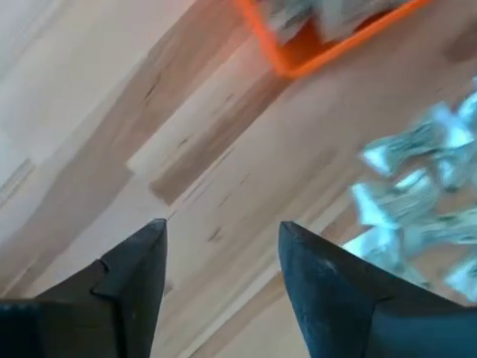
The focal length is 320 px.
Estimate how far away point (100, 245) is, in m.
0.236
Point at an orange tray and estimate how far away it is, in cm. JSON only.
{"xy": [298, 56], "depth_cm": 21.6}
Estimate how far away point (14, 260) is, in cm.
24.0
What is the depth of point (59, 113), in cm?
23.3
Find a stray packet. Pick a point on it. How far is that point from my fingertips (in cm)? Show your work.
Where the fingertips would meet: pixel (227, 238), depth ≈ 11.0 cm
Stray packet: pixel (393, 205), depth ≈ 20.8 cm
Ahead = object depth − fingertip depth = 20.8 − 11.0 = 9.8 cm
Right of the fingertips ≈ 11.7 cm
Down from the fingertips ≈ -0.4 cm
Total distance = √(ahead² + right² + down²) = √(9.8² + 11.7² + (-0.4)²) = 15.3 cm
